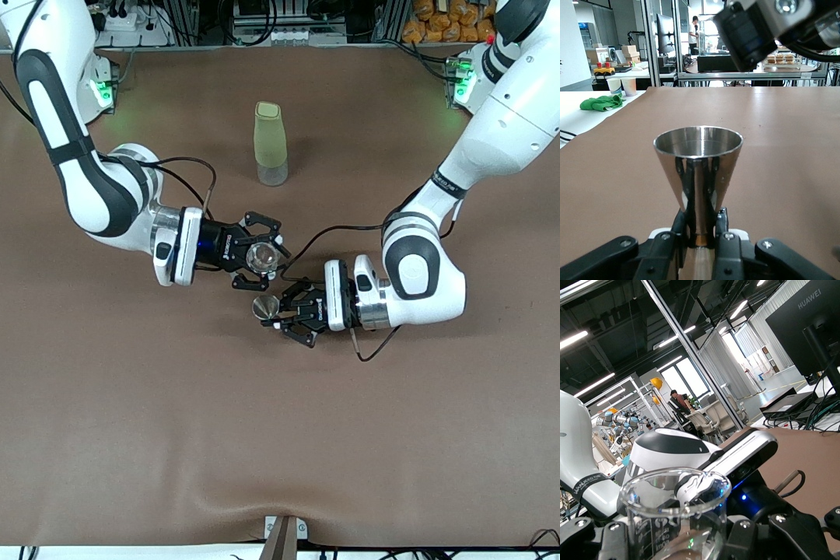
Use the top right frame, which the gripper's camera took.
* **point-to-point distance the steel cup at [698, 158]–the spot at pixel [836, 99] (millimeters):** 1035
* **direct distance the spot at pixel [651, 77]–the spot at pixel [742, 94] (millimeters):** 522
* **camera depth of the steel cup at [698, 158] (millimeters):** 106
* **the spot at pixel [818, 214] camera distance (millimeters):** 332
* **closer to viewer the spot at pixel [752, 199] vs the spot at pixel [836, 99]:** spot at pixel [752, 199]
* **the spot at pixel [607, 116] z-depth (millimeters):** 876
* **the spot at pixel [742, 94] camera distance (millimeters):** 1081
* **depth at the spot at pixel [576, 97] (millimeters):** 1187
